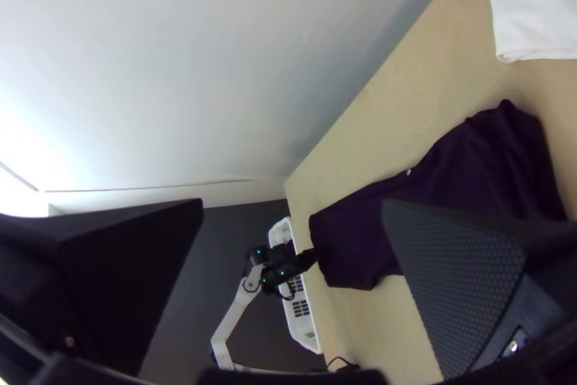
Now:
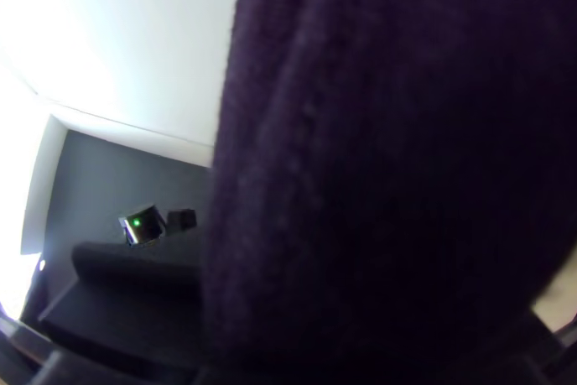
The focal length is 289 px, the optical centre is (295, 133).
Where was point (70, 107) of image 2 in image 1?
[68, 191]
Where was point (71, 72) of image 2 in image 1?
[62, 154]
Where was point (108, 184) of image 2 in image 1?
hidden
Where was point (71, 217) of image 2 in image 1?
hidden
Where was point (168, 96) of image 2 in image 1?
[152, 147]
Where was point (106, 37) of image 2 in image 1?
[88, 110]
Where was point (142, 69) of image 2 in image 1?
[124, 130]
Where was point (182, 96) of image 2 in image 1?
[164, 144]
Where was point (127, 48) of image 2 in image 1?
[107, 115]
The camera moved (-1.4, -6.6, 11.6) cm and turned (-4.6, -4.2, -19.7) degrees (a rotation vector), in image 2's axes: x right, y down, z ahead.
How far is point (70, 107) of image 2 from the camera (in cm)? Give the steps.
Same point in image 1: (68, 191)
Lens distortion: too large to triangulate
Depth ≈ 106.3 cm
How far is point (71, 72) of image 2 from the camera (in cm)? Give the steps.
Same point in image 1: (62, 154)
Lens distortion: too large to triangulate
Depth ≈ 71.5 cm
